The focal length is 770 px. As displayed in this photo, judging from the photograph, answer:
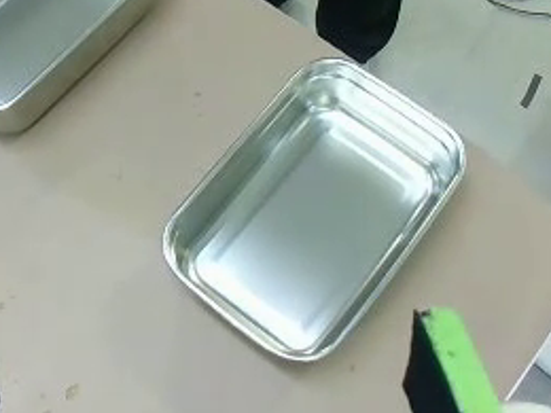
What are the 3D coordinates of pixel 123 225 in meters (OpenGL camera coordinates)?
(-0.103, -0.014, -0.520)

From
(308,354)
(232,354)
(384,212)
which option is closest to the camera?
(308,354)

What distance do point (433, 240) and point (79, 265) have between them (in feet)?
0.794

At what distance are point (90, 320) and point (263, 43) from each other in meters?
0.243

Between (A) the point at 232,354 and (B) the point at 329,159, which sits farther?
(B) the point at 329,159

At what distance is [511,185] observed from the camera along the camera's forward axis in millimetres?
538

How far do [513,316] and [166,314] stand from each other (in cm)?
23.4

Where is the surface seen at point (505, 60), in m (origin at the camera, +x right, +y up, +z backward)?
(0.503, 0.304, -1.593)

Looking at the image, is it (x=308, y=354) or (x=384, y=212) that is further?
(x=384, y=212)

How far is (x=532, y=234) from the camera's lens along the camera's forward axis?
526 mm

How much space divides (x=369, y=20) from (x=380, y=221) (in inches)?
36.50

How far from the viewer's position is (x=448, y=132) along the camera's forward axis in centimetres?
48.6

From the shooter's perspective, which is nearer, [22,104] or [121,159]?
[22,104]

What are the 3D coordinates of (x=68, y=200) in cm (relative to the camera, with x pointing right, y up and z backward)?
(-14.4, 0.3, -52.5)

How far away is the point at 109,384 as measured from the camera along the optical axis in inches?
18.96

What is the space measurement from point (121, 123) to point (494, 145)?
112.3cm

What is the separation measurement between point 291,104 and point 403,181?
98 millimetres

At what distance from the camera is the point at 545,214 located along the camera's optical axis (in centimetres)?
53.0

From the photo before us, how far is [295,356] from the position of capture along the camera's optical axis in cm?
45.8

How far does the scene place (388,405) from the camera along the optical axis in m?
0.483

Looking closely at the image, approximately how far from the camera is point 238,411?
1.569 feet

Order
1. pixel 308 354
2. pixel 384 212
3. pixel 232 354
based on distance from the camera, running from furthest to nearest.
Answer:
pixel 384 212 > pixel 232 354 > pixel 308 354

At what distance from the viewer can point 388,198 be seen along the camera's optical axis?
0.534m
